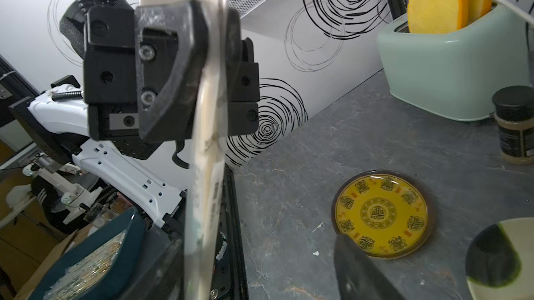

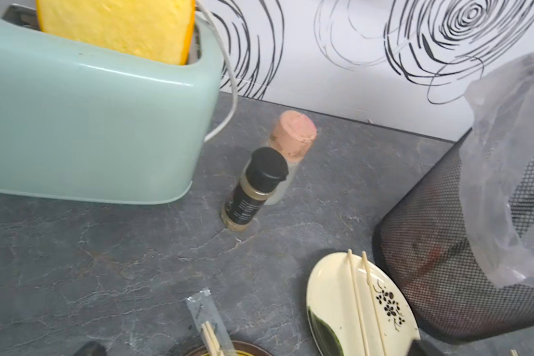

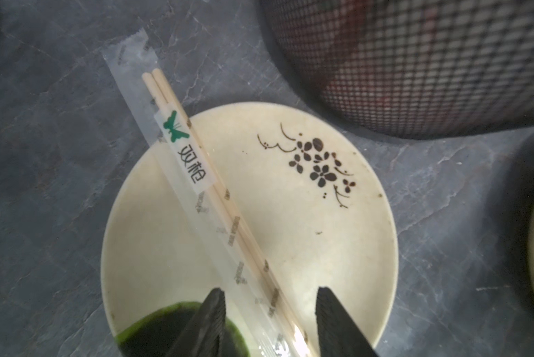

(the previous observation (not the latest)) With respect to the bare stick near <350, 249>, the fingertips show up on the left side of the frame.
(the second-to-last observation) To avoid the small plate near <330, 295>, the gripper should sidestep left.
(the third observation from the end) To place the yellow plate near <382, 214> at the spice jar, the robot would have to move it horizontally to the right in the image.
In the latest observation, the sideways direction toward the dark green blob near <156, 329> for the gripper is left.
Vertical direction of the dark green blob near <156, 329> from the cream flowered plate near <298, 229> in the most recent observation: down
